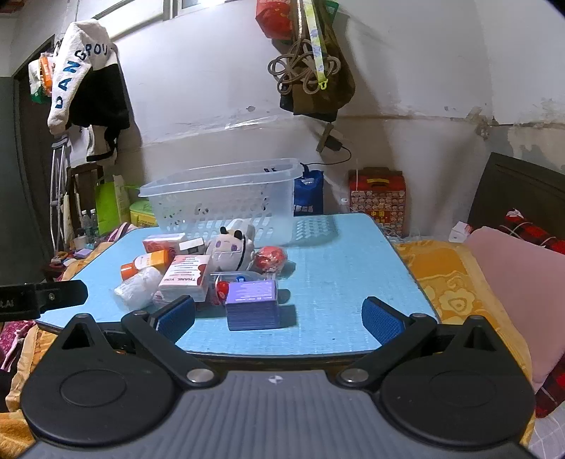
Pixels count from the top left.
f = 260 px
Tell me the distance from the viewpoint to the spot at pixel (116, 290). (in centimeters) 27.4 centimetres.
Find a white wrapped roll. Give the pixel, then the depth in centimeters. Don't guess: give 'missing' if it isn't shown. (140, 288), 28.6 centimetres
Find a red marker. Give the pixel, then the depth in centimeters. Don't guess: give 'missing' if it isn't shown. missing
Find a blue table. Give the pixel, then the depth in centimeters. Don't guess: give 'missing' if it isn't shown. (346, 268), 35.7 centimetres
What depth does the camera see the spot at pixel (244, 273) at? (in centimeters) 29.6 centimetres.
